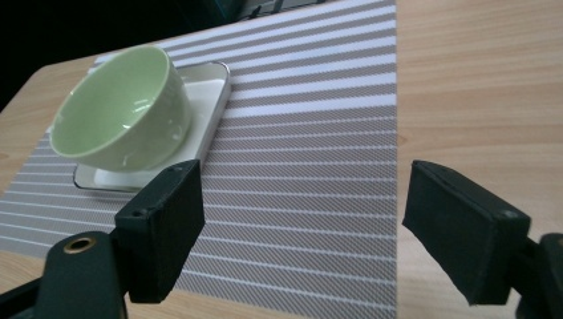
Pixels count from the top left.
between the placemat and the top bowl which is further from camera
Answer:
the top bowl
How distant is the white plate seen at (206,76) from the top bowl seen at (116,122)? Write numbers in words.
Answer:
eleven centimetres
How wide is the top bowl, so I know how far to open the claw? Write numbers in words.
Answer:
ten centimetres
